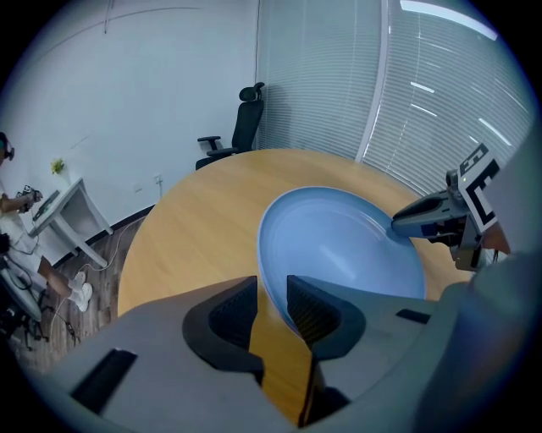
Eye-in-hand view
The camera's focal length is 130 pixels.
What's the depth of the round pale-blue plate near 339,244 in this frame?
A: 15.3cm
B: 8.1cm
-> A: 15.3cm
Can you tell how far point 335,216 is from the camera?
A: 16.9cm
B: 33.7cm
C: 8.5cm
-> A: 16.9cm
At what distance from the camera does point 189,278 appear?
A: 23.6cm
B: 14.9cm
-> B: 14.9cm
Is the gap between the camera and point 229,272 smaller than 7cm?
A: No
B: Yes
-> A: No
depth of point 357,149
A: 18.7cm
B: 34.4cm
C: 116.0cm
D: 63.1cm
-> D: 63.1cm
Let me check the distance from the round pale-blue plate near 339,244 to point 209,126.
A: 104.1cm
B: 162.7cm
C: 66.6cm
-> B: 162.7cm
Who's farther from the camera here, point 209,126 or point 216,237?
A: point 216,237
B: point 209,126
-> B: point 209,126
